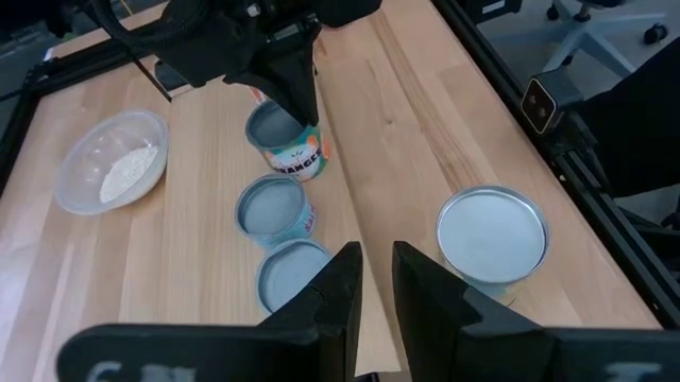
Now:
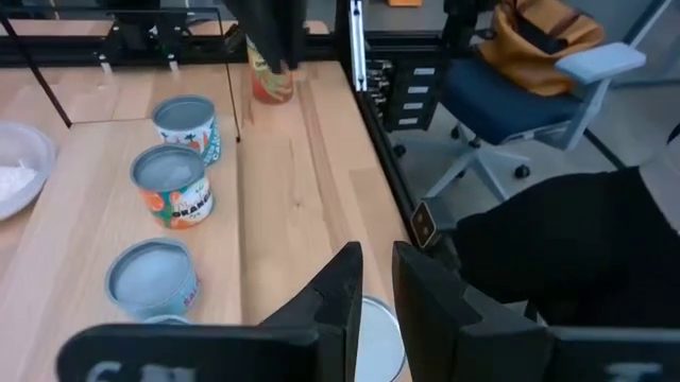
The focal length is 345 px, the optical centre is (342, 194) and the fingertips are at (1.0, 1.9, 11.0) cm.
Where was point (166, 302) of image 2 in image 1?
[288, 230]
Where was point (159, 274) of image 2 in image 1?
[278, 206]
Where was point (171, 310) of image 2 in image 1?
[295, 235]
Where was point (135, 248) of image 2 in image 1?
[252, 187]
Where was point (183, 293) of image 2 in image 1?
[302, 219]
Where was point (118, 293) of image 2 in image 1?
[248, 227]
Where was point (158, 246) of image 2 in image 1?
[272, 182]
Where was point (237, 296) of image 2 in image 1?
[353, 217]
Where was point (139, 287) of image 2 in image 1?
[264, 219]
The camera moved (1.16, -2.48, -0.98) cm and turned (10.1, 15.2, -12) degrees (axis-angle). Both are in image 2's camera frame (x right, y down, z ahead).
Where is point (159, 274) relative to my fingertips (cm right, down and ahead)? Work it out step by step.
Match in image 1: (278, 206)
Lens distortion: small
With the camera's turn undone = (278, 206) rotated by (-10.1, -15.2, 12) degrees = (166, 246)
Shift in y = 246 - 274 = -28 px
Pixels from centre = 246 - 194 = 52 px
Depth = (focal length * move down - pixels from centre * move ahead) / shift = (345 * (-2.48) - 52 * (-0.98)) / (-28) = (-855.6 - (-50.96)) / (-28) = -804.64 / (-28) = 28.7 cm
Right of the camera = (x - centre x) * depth / focal length = (159 - 342) * 28.7 / 345 = -15.2 cm
Down from the camera = (y - centre y) * depth / focal length = (274 - 194) * 28.7 / 345 = 6.7 cm
Offset = (right, down, depth) - fingertips = (-15.2, 6.7, 28.7) - (1.0, 1.9, 11.0) = (-16.2, 4.8, 17.7) cm
Between the fingers? no
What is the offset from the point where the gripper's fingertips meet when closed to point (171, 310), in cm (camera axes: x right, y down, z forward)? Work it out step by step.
Match in image 1: (295, 235)
Lens distortion: small
With the camera's turn undone = (295, 235) rotated by (-10.1, -15.2, 12) degrees = (177, 282)
Shift in y = 282 - 310 = -28 px
Pixels from centre = 282 - 194 = 88 px
Depth = (focal length * move down - pixels from centre * move ahead) / shift = (345 * (-2.48) - 88 * (-0.98)) / (-28) = (-855.6 - (-86.24)) / (-28) = -769.36 / (-28) = 27.5 cm
Right of the camera: about -13.8 cm
Down from the camera: about 9.4 cm
Offset = (right, down, depth) - fingertips = (-13.8, 9.4, 27.5) - (1.0, 1.9, 11.0) = (-14.8, 7.5, 16.5) cm
Between the fingers? no
